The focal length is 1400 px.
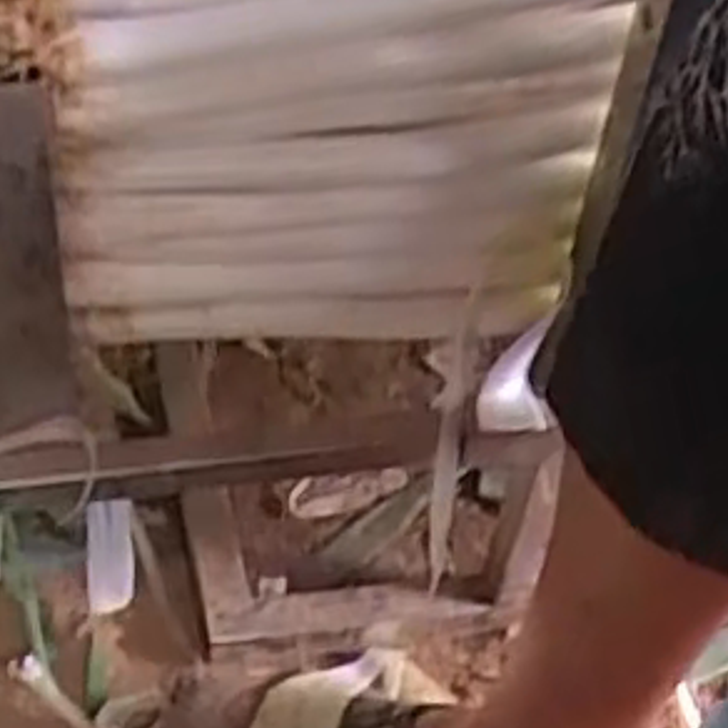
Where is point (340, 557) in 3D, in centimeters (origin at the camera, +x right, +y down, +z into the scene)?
(-1.4, 11.1, 80.0)

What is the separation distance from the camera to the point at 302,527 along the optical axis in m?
0.817

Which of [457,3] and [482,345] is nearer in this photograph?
[457,3]

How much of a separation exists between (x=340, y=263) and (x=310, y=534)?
24.8 centimetres

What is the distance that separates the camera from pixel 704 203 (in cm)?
45.1

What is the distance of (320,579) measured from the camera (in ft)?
2.583

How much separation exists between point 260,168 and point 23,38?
10.4 cm

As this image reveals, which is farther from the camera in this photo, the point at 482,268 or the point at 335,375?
the point at 335,375

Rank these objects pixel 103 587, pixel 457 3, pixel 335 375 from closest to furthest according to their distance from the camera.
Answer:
pixel 457 3 → pixel 103 587 → pixel 335 375

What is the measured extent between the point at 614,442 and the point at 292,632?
29.1cm

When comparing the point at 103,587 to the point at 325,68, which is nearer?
the point at 325,68

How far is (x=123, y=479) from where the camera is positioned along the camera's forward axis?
592 mm

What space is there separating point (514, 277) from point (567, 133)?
0.073 meters

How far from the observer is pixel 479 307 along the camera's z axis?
2.063 ft

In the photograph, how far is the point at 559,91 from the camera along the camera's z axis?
57.4cm

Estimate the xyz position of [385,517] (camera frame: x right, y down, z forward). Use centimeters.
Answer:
(1.3, 9.1, 82.4)

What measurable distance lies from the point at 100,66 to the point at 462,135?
0.149 metres

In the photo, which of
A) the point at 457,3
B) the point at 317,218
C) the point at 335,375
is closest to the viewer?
the point at 457,3

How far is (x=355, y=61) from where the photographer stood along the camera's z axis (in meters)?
0.543

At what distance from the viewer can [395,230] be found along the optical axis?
23.67 inches

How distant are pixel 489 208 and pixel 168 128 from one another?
14.0 cm

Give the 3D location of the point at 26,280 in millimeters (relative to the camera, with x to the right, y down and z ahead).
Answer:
(-129, -31, 543)

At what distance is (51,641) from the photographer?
0.747m
